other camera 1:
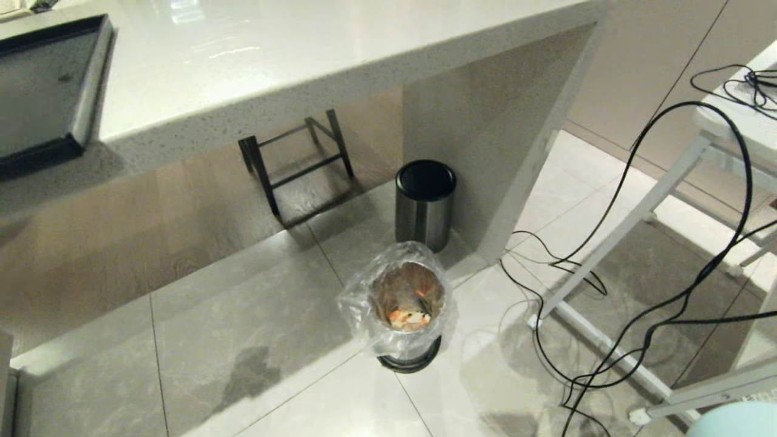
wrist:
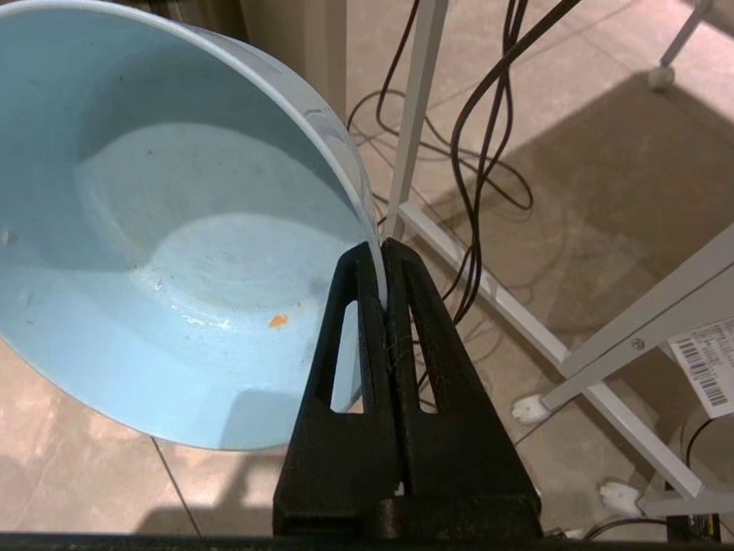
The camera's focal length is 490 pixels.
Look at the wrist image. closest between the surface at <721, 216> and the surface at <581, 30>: The surface at <721, 216>
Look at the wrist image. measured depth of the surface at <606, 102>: 1074 mm
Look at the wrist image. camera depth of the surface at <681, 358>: 475 mm
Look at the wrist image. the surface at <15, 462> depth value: 679 mm
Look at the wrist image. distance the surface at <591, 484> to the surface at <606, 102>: 784 mm
